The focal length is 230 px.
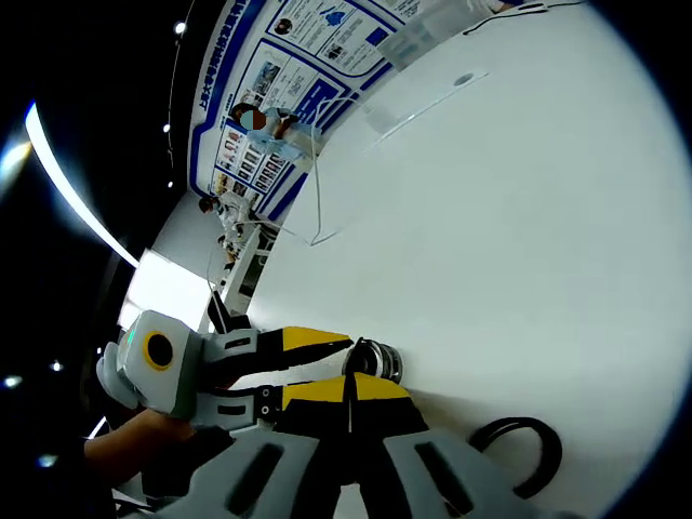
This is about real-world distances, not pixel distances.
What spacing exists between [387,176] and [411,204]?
0.310 ft

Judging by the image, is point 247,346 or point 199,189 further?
point 199,189

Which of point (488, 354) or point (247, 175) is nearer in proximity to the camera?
point (488, 354)

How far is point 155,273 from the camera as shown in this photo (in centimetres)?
303.2

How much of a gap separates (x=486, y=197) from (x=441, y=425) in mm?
153

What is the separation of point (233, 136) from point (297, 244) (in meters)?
2.89

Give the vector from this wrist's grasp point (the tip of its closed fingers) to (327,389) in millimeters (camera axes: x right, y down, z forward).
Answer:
(-14, -9, -37)

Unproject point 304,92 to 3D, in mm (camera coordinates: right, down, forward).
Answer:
(-458, -1738, 1746)

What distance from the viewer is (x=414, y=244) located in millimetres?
186

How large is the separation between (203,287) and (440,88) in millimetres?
4360

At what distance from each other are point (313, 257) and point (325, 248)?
1.47 inches

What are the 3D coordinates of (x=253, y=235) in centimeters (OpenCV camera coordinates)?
(-92.4, -31.1, 203.0)

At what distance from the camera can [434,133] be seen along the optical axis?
240 mm

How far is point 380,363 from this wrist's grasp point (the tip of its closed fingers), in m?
0.02

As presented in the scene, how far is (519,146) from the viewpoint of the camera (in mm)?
125

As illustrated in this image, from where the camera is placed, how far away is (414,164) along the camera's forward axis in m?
0.24

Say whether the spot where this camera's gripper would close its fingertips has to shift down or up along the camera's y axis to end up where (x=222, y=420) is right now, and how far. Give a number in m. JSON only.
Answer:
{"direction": "down", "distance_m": 0.041}

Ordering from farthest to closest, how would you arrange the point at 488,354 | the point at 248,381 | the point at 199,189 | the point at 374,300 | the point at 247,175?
the point at 199,189 > the point at 247,175 > the point at 248,381 > the point at 374,300 > the point at 488,354

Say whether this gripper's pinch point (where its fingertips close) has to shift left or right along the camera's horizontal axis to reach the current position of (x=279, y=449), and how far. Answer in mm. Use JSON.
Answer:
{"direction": "left", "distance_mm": 26}

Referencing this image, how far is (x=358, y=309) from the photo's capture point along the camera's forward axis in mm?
207

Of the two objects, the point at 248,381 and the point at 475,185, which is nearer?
the point at 475,185

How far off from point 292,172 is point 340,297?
10.078ft

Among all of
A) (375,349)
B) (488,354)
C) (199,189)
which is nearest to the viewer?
(488,354)

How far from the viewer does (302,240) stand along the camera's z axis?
47.3 centimetres

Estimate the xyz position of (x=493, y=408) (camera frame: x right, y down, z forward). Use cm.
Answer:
(6.9, 6.8, 7.9)

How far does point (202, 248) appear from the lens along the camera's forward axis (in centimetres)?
364.5

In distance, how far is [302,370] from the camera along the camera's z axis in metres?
0.24
